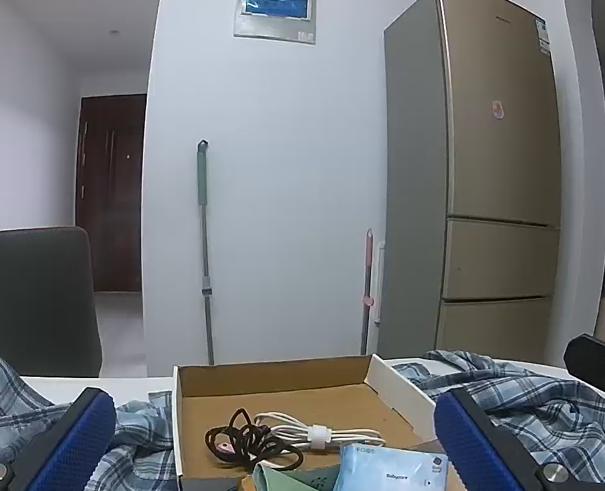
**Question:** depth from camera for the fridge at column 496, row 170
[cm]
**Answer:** 108.8 cm

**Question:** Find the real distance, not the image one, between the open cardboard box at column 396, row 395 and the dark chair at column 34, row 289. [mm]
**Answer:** 911 mm

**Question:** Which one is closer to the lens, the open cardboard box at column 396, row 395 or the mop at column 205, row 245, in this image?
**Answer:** The open cardboard box

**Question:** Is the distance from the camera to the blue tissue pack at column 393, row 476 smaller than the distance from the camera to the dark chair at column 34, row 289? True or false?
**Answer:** True

